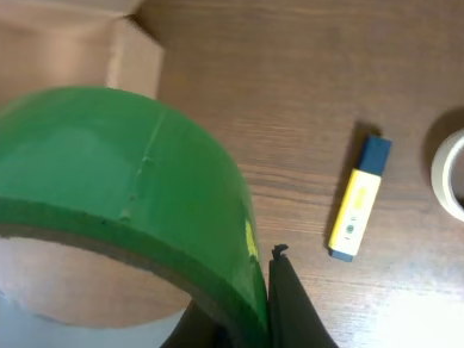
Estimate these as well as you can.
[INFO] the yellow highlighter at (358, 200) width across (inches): 1.0
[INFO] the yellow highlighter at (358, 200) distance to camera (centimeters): 34.5
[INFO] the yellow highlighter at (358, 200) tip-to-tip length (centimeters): 11.4
